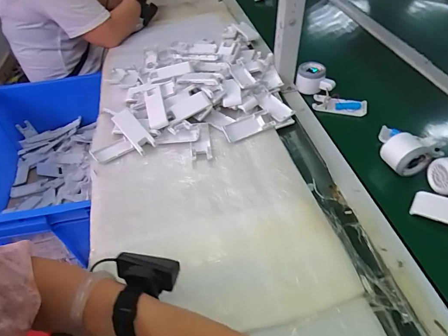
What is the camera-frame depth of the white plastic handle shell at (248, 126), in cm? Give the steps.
Opposite edges: (225, 135), (271, 117)
Real size across the view ≈ 9.7 cm
Apparent size = √((271 − 225)² + (135 − 117)²) = 49 px
Focal length ≈ 320 px
Depth = focal length × real size ÷ apparent size = 320 × 9.7 ÷ 49 = 63.3 cm
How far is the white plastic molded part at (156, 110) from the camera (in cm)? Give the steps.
Opposite edges: (150, 88), (160, 129)
Real size across the view ≈ 8.5 cm
Apparent size = √((160 − 150)² + (129 − 88)²) = 42 px
Depth = focal length × real size ÷ apparent size = 320 × 8.5 ÷ 42 = 64.8 cm
